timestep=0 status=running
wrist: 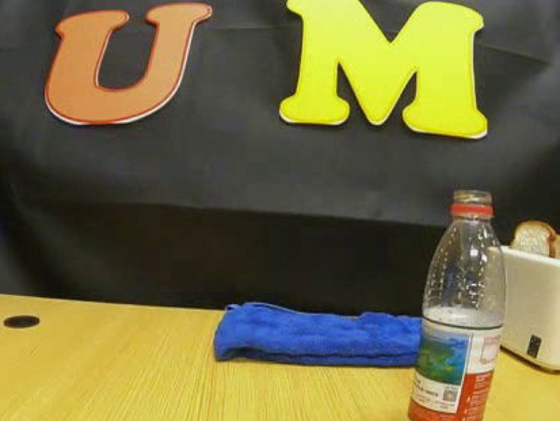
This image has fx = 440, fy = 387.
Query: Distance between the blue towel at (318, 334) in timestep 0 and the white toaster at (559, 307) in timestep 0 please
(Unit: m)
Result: 0.312 m
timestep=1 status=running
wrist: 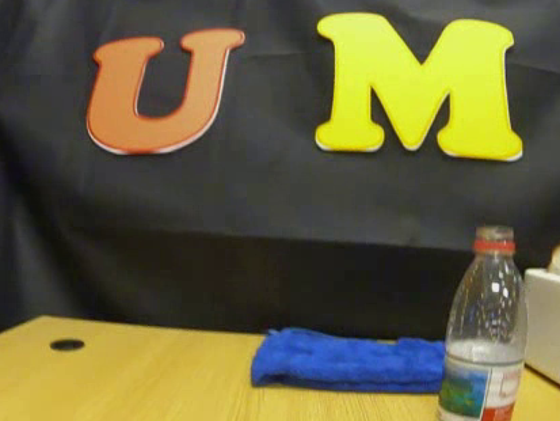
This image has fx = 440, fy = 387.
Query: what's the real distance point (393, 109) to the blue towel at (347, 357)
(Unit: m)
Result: 0.450 m
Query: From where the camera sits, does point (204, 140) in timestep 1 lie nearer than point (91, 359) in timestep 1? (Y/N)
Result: N
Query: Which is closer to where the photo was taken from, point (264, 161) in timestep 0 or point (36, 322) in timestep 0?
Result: Point (36, 322) in timestep 0
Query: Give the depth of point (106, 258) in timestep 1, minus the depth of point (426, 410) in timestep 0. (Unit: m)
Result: 0.469 m
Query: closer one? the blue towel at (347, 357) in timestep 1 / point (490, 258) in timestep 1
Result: Point (490, 258) in timestep 1
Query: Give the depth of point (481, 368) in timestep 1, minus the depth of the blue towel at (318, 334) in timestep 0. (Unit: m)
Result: -0.261 m
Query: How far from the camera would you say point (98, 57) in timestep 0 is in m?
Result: 0.730 m
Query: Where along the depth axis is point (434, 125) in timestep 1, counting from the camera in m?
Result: 0.671 m
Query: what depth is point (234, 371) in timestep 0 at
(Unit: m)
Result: 0.436 m
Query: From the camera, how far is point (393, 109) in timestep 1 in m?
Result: 0.685 m
